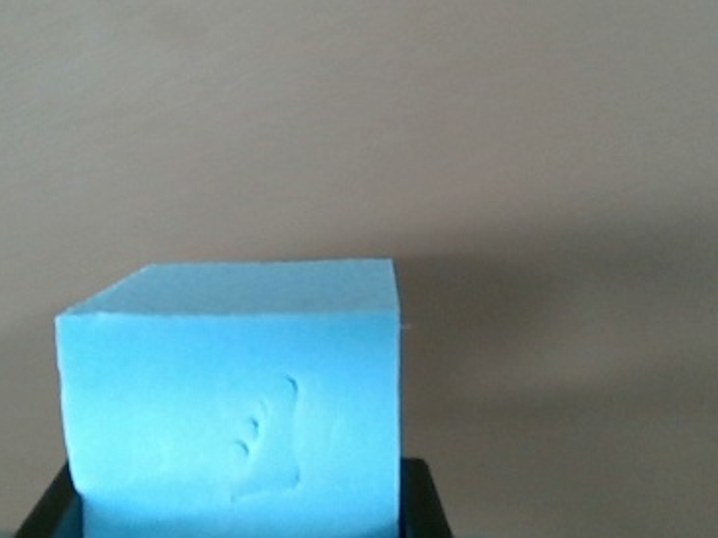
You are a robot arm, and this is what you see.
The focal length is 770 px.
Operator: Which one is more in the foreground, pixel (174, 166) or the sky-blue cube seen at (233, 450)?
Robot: The sky-blue cube seen at (233, 450)
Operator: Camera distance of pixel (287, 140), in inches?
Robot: 8.9 inches
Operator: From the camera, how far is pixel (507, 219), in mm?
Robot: 234 millimeters
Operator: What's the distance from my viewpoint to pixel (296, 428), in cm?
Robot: 13.3 centimeters
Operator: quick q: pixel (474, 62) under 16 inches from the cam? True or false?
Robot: True
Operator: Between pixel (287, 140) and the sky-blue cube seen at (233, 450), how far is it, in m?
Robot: 0.117 meters
